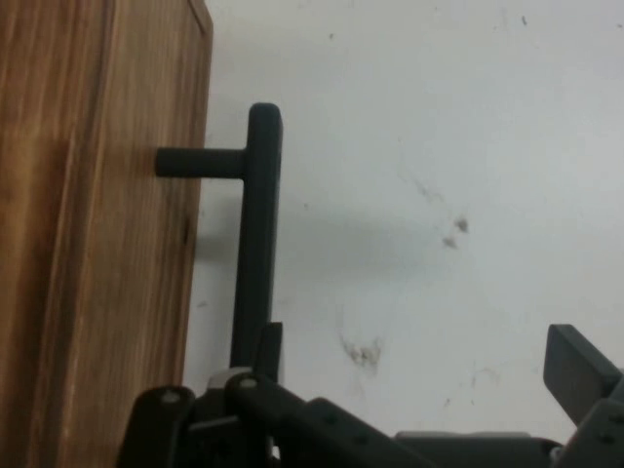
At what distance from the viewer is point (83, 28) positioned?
20.7 centimetres

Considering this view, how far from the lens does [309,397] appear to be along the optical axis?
0.988 feet

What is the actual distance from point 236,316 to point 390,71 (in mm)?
178

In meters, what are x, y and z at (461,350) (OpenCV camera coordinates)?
(0.076, 0.060, 0.301)

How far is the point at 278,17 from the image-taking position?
13.99 inches

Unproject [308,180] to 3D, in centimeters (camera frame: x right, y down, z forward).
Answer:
(-0.2, -2.9, 32.9)

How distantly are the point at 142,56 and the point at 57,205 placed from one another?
0.09 m

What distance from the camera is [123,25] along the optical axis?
9.14 inches

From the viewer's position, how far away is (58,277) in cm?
19.1

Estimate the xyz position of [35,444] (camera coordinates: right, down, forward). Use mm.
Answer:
(-84, 64, 180)

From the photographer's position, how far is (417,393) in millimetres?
298

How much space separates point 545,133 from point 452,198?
6.3 cm

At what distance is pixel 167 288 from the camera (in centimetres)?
28.1

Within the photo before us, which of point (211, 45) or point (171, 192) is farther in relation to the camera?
point (211, 45)

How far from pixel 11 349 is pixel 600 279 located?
0.27 meters

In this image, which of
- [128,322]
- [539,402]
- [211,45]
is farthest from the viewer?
[211,45]

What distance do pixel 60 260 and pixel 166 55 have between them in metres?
0.13

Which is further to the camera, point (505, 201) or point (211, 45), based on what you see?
point (211, 45)

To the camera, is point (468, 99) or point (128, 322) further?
point (468, 99)

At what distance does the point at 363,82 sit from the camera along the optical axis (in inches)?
13.41

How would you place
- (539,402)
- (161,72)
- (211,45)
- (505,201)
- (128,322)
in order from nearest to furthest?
(128,322) < (161,72) < (539,402) < (505,201) < (211,45)

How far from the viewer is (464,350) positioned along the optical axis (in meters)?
0.30

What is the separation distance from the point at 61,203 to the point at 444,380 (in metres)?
0.20
